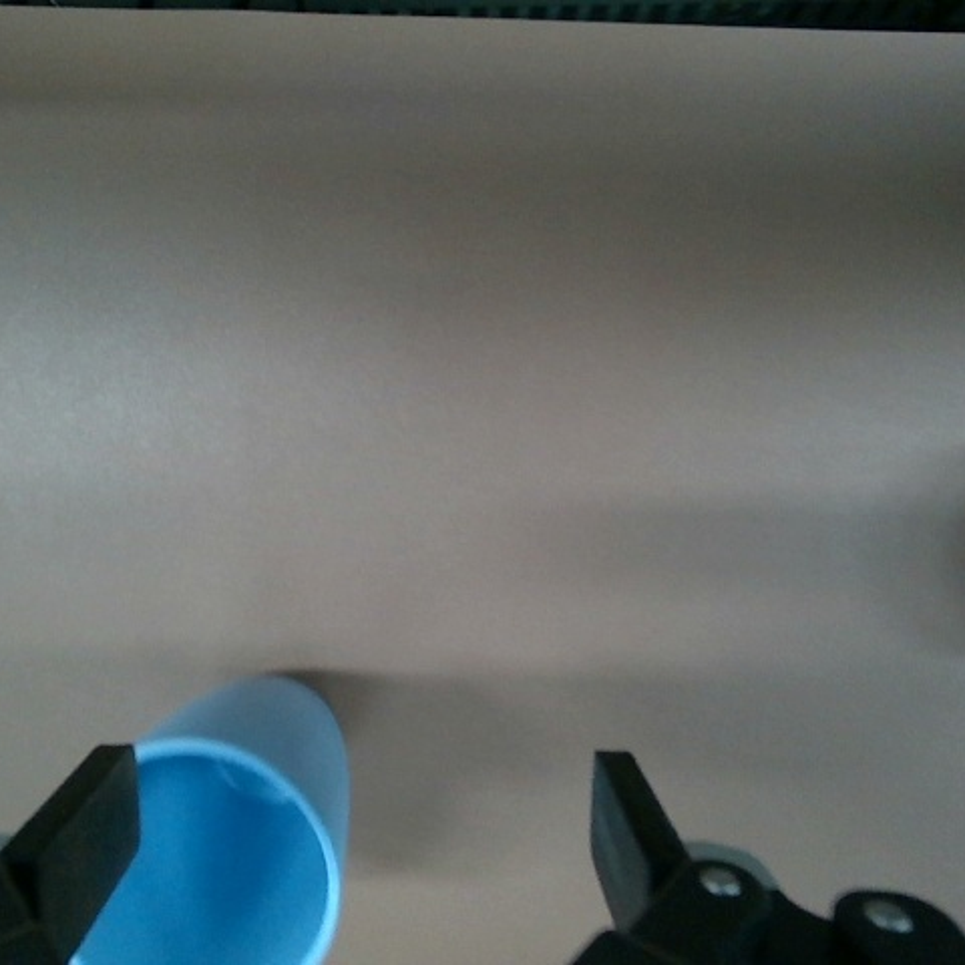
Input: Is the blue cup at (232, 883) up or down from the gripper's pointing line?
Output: Down.
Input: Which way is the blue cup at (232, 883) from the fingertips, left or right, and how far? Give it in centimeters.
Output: Left: 5.3 cm.
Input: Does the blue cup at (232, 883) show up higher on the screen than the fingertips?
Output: No.
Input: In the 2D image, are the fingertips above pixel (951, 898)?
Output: Yes.
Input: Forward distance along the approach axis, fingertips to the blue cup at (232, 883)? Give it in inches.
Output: Around 3.4 in.
